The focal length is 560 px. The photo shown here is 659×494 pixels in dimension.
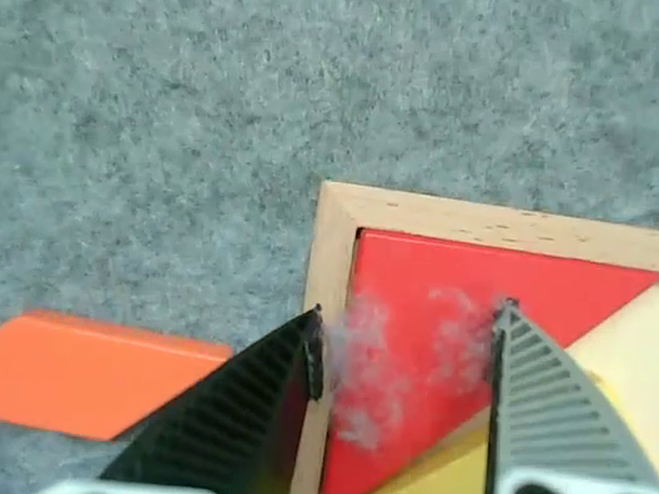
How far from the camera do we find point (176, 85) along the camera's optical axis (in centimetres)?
13.8

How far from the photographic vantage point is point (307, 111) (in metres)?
0.137

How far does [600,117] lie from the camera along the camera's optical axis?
0.134 meters

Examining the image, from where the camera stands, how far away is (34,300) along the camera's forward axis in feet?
0.457

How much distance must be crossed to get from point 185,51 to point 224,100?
0.58 inches

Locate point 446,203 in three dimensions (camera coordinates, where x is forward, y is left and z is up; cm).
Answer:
(13.4, -2.8, 1.0)

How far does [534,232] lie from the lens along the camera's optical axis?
0.436 ft

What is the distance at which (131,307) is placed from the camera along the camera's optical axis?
13.9cm

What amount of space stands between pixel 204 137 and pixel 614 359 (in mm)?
114

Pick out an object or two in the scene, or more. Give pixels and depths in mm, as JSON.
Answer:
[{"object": "red triangle", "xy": [488, 298], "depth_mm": 129}, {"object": "orange parallelogram", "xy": [78, 361], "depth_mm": 130}, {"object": "tray", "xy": [336, 248], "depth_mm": 134}]

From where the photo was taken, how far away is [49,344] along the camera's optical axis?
5.12 inches

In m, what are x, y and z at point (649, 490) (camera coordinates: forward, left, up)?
(0.073, -0.042, -0.032)

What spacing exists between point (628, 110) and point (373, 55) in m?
0.063

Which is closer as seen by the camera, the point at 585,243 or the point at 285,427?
the point at 285,427

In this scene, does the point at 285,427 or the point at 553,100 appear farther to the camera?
the point at 553,100

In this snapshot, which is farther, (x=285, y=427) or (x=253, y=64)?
(x=253, y=64)

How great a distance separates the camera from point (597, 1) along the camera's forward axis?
134 mm

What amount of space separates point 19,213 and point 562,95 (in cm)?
13.4
